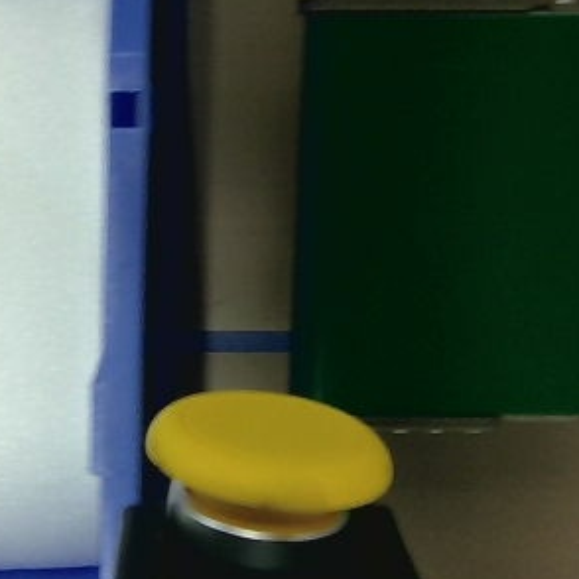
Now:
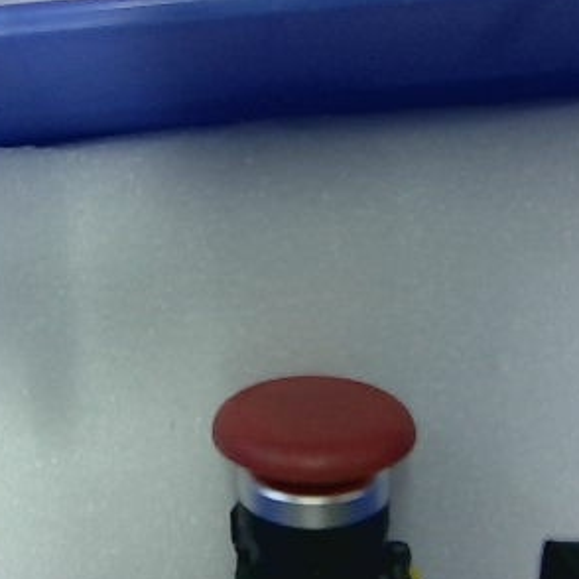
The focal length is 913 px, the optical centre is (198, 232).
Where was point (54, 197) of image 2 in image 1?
out of view
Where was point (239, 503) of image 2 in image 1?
out of view
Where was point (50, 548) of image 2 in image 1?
out of view
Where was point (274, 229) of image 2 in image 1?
out of view
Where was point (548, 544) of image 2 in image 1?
on the gripper
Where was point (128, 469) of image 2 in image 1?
out of view
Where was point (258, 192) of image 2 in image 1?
out of view
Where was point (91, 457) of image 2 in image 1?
out of view
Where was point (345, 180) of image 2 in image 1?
out of view
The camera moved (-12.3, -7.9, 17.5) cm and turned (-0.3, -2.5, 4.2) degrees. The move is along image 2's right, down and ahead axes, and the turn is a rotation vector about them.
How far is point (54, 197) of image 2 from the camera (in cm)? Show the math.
Match in image 1: out of view, so can't triangulate
Depth ≈ 18.9 cm
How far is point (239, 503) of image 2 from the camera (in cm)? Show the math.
Match in image 1: out of view, so can't triangulate
Depth ≈ 17.7 cm
